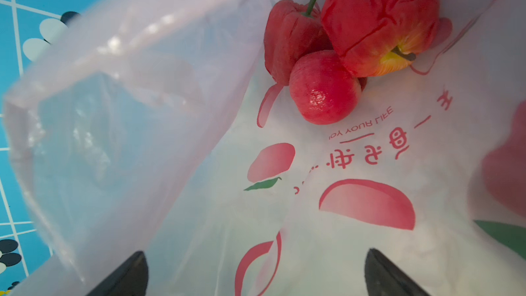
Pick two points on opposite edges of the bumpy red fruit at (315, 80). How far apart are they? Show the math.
Actual size ≈ 5.9 cm
Endpoints: (299, 60), (345, 116)
Size in the image = √((345 − 299)² + (116 − 60)²) = 72 px
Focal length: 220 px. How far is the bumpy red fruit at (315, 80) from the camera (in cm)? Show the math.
Distance = focal length × actual size ÷ size in the image = 220 × 5.9 ÷ 72 = 18.0 cm
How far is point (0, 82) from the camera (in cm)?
33.0
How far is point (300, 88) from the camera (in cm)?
18.3
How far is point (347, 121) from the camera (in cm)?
19.5
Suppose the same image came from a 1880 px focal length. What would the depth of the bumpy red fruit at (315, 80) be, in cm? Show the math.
Distance = focal length × actual size ÷ size in the image = 1880 × 5.9 ÷ 72 = 154.1 cm
